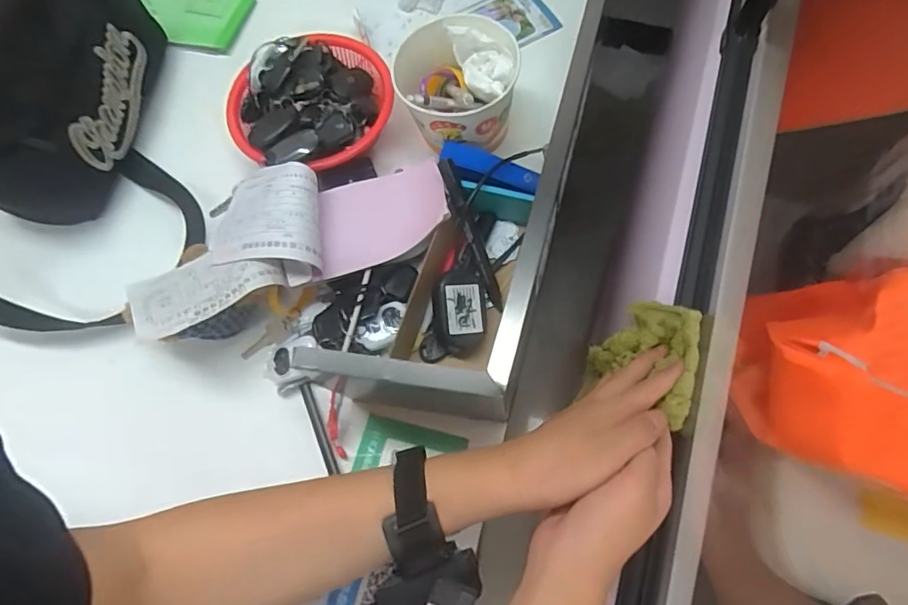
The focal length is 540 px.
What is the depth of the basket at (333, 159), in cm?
59.5
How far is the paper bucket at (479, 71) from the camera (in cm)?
57.8
